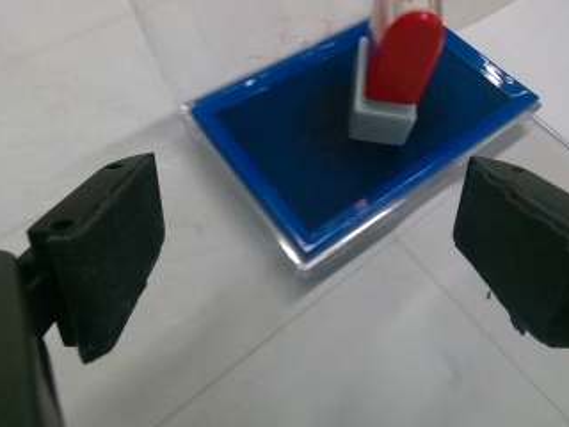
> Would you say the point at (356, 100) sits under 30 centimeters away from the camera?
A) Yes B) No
A)
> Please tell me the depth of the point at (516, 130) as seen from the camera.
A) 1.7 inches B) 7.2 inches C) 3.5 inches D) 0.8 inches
B)
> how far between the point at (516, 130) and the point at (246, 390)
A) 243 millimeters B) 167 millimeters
B)
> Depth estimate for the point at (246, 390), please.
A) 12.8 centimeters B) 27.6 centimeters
A)
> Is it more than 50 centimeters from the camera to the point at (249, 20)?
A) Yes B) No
B)
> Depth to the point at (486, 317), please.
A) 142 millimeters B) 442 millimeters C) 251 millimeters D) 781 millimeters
A)
